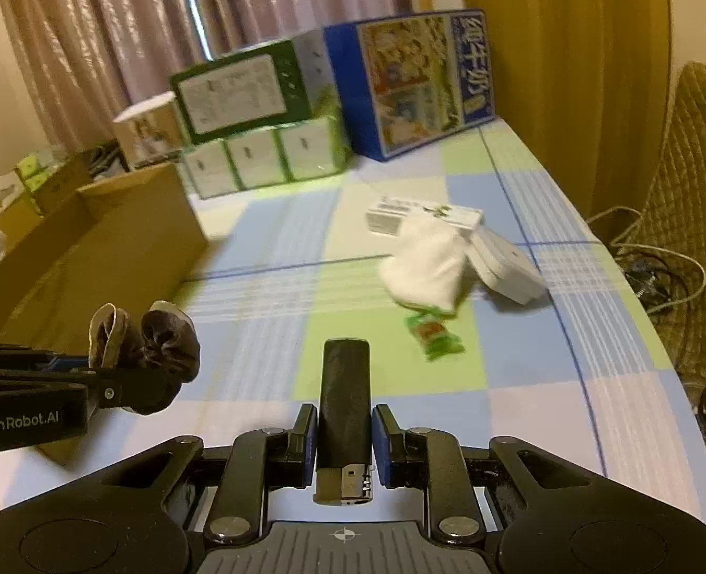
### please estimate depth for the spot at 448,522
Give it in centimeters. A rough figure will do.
6

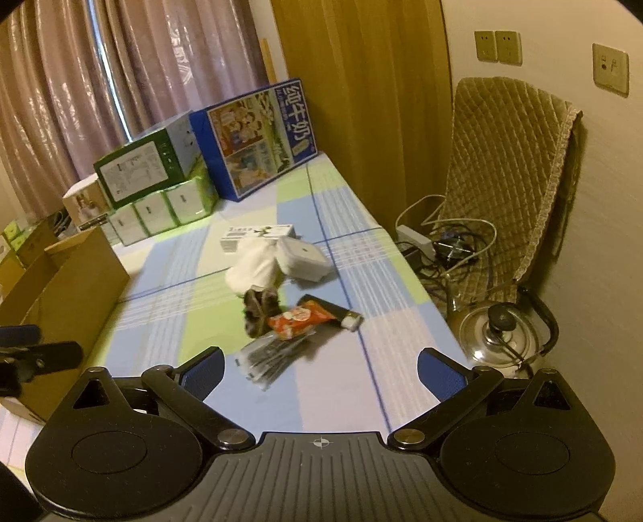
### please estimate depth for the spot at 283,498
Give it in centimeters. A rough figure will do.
4

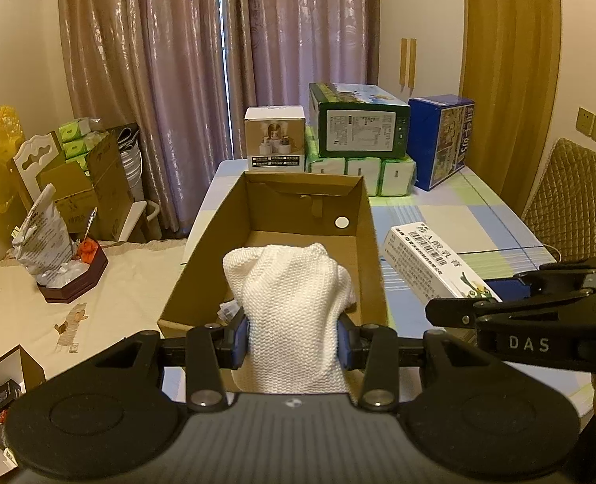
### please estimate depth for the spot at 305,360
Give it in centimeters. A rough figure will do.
12

